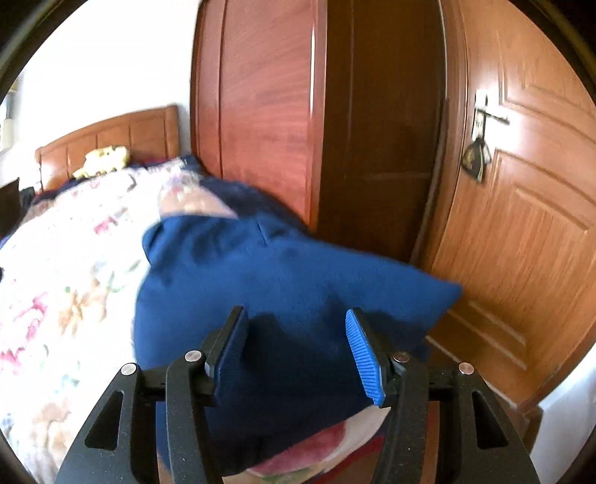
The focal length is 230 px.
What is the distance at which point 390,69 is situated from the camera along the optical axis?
365 millimetres

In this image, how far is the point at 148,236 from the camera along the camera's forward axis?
0.26 m

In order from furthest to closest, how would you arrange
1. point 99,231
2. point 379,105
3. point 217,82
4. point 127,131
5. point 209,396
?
point 127,131 > point 217,82 > point 99,231 > point 379,105 > point 209,396

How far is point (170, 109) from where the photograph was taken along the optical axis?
1.42 metres

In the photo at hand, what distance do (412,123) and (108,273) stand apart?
0.82 m

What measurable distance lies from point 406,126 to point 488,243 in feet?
1.49

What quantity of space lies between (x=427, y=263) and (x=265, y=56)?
89.3 centimetres

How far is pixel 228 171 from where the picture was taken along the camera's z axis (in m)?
0.90

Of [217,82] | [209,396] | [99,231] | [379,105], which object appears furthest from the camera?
[217,82]

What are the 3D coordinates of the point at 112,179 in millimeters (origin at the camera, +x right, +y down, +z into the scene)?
(-1230, -493, 1125)

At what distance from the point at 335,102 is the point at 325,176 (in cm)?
15.3

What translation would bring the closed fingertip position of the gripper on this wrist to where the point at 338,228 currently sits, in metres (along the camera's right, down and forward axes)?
(0.100, -0.093, 0.396)

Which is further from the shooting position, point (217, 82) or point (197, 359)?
point (217, 82)

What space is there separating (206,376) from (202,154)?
4.813 ft

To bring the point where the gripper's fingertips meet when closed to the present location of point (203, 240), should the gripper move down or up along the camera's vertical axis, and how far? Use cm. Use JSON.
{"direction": "up", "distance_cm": 4.9}

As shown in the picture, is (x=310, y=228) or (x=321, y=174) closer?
(x=321, y=174)

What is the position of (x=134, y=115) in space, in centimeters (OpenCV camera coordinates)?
(-129.8, -110.9, 127.0)

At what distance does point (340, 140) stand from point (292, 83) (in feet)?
0.59

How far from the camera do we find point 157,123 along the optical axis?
140.7cm

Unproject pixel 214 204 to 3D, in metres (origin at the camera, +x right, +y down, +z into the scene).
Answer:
(-0.201, -0.121, 0.539)

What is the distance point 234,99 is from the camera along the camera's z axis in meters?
0.68

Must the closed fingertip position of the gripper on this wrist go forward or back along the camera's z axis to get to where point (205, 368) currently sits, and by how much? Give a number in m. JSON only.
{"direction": "back", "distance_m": 0.059}

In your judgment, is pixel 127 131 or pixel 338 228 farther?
pixel 127 131

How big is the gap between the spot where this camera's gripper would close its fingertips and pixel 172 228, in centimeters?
18.8

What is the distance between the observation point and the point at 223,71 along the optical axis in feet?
2.31

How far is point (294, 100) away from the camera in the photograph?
0.42 metres

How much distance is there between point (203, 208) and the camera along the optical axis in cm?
52.7
